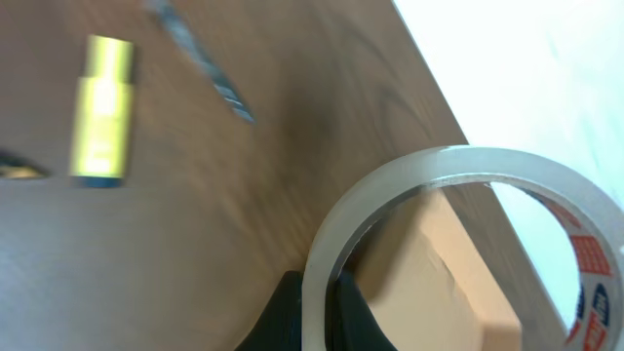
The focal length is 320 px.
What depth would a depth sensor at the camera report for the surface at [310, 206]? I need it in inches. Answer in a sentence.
From the lens, the surface at [310, 206] is about 13.0 inches away.
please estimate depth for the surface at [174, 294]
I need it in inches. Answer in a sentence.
From the lens, the surface at [174, 294] is about 10.3 inches away.
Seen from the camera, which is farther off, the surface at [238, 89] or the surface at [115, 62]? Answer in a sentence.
As for the surface at [238, 89] and the surface at [115, 62], the farther away is the surface at [238, 89].
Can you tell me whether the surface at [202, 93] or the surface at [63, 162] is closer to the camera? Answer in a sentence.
Of the surface at [63, 162] and the surface at [202, 93], the one nearer the lens is the surface at [63, 162].
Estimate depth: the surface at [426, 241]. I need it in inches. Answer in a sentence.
The camera sees the surface at [426, 241] at a depth of 13.2 inches.
